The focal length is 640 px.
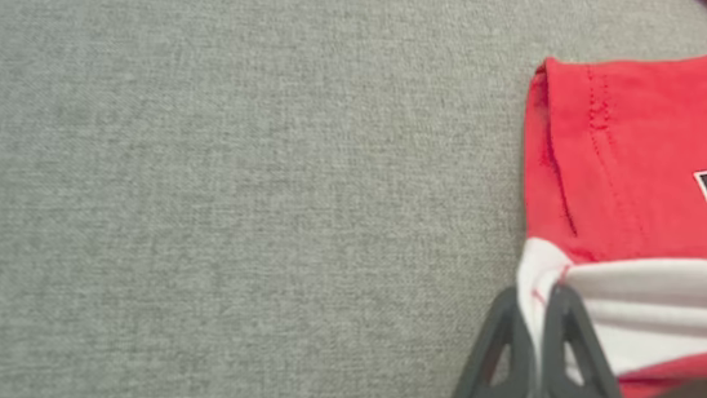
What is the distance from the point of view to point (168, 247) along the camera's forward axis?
15.6 centimetres

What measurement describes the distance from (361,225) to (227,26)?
0.282 feet

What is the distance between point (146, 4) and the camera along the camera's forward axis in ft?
0.717

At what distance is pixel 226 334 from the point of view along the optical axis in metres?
0.143

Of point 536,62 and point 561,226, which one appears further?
point 536,62

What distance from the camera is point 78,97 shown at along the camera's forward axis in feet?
0.616

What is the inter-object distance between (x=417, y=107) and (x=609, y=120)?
5.8 cm

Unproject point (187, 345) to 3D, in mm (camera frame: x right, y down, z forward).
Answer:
(-34, 31, 141)

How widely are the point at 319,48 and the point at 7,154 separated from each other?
0.282ft

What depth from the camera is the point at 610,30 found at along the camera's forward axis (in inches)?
8.91

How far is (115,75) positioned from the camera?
19.4 cm

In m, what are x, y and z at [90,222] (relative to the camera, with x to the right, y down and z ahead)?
(-0.057, 0.006, 0.160)

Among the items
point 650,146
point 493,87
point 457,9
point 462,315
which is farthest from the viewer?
point 457,9

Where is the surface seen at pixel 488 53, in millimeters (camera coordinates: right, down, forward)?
(45, -48, 211)

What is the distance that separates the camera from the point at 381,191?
0.556 feet

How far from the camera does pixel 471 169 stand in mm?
175

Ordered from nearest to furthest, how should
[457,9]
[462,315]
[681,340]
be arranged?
[681,340]
[462,315]
[457,9]

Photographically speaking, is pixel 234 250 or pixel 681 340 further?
pixel 234 250

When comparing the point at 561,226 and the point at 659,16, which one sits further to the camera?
the point at 659,16

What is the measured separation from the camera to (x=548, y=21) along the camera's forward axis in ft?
0.744

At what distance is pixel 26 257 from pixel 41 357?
2.5 cm

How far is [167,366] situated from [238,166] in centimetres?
5.6

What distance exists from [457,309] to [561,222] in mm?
36
